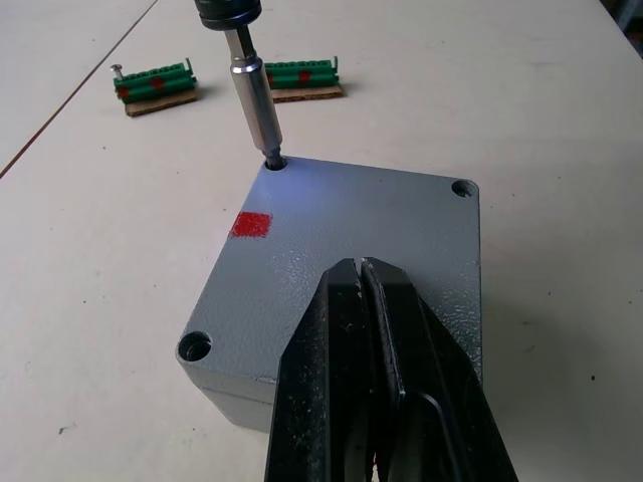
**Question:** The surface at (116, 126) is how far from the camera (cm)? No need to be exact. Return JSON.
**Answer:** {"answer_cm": 23}

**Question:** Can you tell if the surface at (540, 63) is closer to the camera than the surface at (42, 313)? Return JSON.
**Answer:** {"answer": false}

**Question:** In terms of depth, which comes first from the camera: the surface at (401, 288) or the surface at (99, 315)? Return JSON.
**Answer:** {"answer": "surface at (401, 288)"}

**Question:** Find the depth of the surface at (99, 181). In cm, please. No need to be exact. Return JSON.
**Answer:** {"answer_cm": 20}

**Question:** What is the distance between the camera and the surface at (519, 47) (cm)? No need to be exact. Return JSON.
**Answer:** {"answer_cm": 27}

